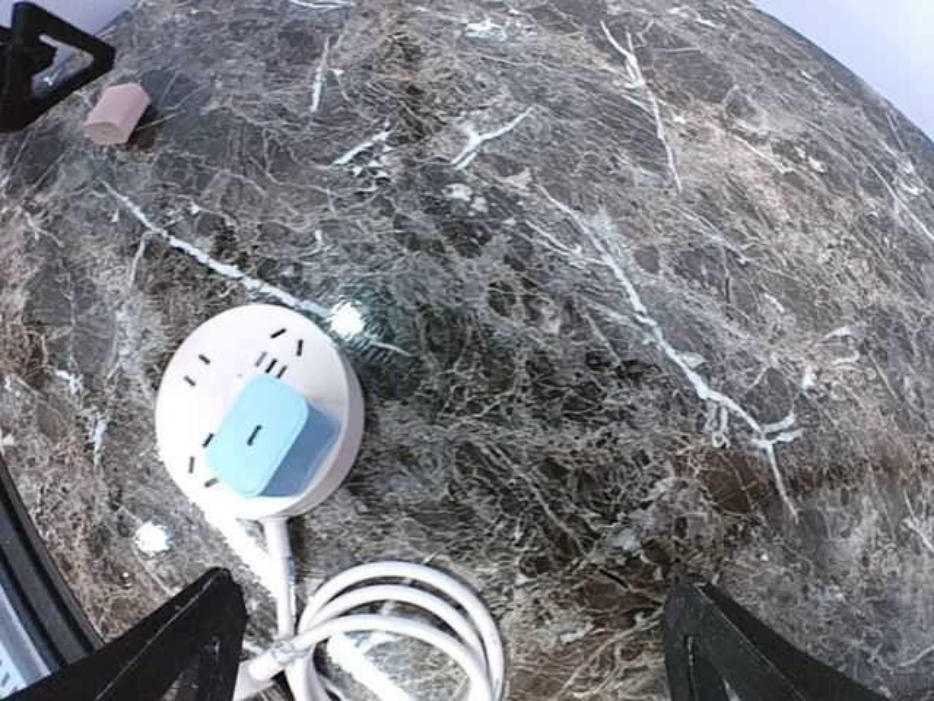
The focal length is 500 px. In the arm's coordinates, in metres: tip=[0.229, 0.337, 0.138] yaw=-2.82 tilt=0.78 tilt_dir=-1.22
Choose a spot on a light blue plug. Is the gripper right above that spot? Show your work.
Light blue plug: pixel (270, 446)
Where the gripper would land: (465, 558)
Offset right in the image: about -0.065 m
Offset up in the image: about 0.042 m
Image right, in the arm's axes = (cos(yaw), sin(yaw)) = (cos(-2.82), sin(-2.82)) = (-0.949, -0.316)
Image up, in the arm's axes = (-sin(yaw), cos(yaw)) = (0.316, -0.949)
Move = offset right * image right + offset up * image up = -0.065 * (-0.949, -0.316) + 0.042 * (0.316, -0.949) = (0.075, -0.019) m
Target = tip + move = (0.229, 0.337) + (0.075, -0.019) = (0.304, 0.318) m
Length of the move = sqrt(0.075^2 + (-0.019)^2) = 0.077 m
Lined up (within 0.02 m)? 0.077 >= 0.02, so no
